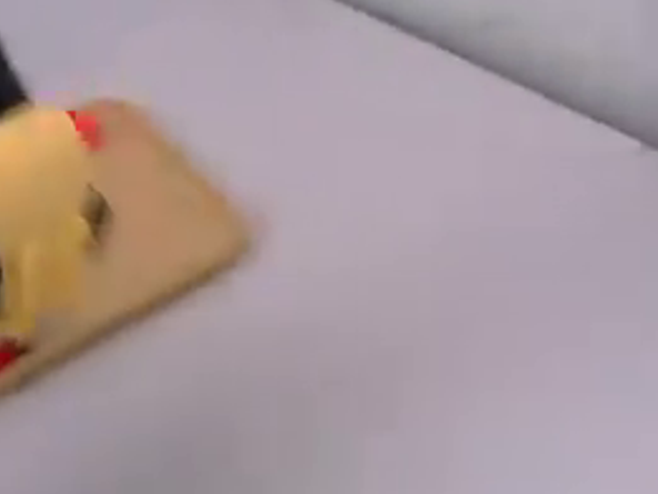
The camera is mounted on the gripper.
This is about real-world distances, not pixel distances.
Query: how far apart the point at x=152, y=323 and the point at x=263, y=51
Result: Around 30.5 centimeters
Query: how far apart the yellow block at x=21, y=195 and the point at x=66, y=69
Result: Around 67.3 centimeters
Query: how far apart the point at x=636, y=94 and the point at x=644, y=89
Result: Around 0.7 centimeters
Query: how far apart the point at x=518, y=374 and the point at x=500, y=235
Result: Around 10.1 centimeters
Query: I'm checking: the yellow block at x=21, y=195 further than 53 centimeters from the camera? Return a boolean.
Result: False
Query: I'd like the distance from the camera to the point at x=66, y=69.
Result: Around 85.3 centimeters
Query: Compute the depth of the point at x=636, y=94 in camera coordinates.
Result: Around 60.2 centimeters
